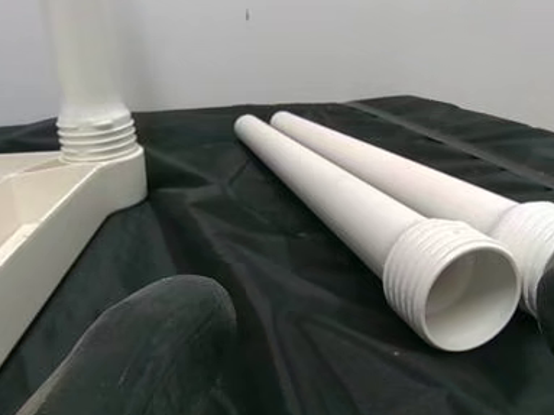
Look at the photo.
distance from camera to the spot at pixel (439, 145) (inches)? Reply in plain English. -> The z-distance from the camera to the spot at pixel (439, 145) is 19.7 inches.
Would the spot at pixel (405, 389) be farther from the viewpoint than the spot at pixel (284, 126)? Reply YES or NO. -> NO
How much more distant than the spot at pixel (466, 243) is the spot at pixel (139, 268) (inches)? Reply in plain English. -> The depth gap between the spot at pixel (466, 243) and the farther spot at pixel (139, 268) is 4.5 inches.
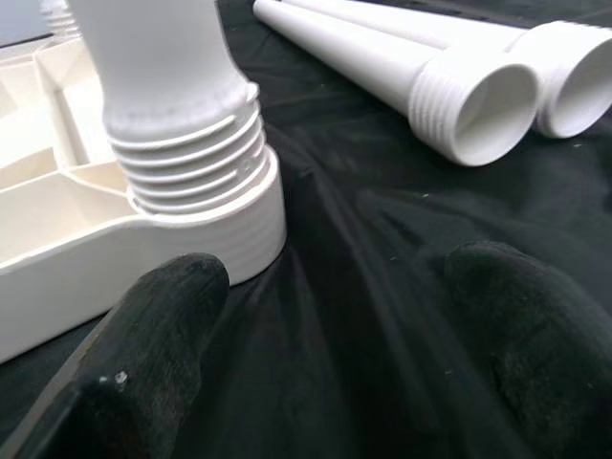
distance from camera to the spot at pixel (596, 305) (inches)? Reply in plain English. -> The z-distance from the camera to the spot at pixel (596, 305) is 2.6 inches.
Would the spot at pixel (185, 382) be farther from the viewpoint than the threaded socket at (196, 152)? Reply YES or NO. -> NO
How much more distant than the spot at pixel (502, 399) is the spot at pixel (275, 376) (inches)? Reply in plain English. -> The depth gap between the spot at pixel (502, 399) and the farther spot at pixel (275, 376) is 0.9 inches.
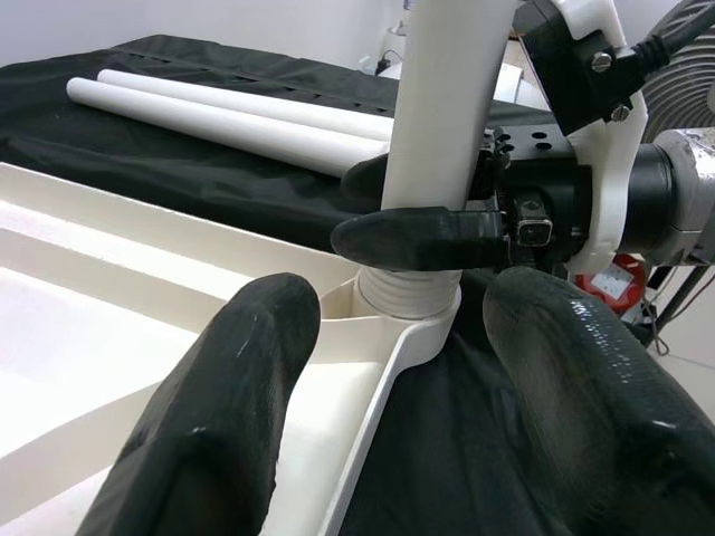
distance from camera to the corner socket at (409, 319) (inches)? Reply in plain English. -> The z-distance from the camera to the corner socket at (409, 319) is 7.9 inches.
Would the spot at pixel (695, 180) be farther from the viewpoint than the spot at pixel (88, 211)? Reply YES or NO. -> NO
How much more distant than the spot at pixel (478, 514) is the spot at pixel (85, 239) (inches)? Reply in plain English. -> The depth gap between the spot at pixel (478, 514) and the farther spot at pixel (85, 239) is 3.8 inches.
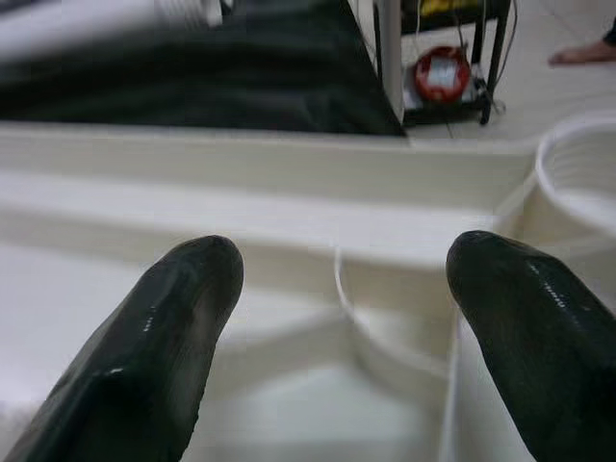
distance from camera to the spot at pixel (567, 314) (inches)? Reply in plain English. -> The z-distance from the camera to the spot at pixel (567, 314) is 2.4 inches.
Would the spot at pixel (583, 428) be farther from the viewpoint than the spot at pixel (313, 429)? Reply YES or NO. -> NO
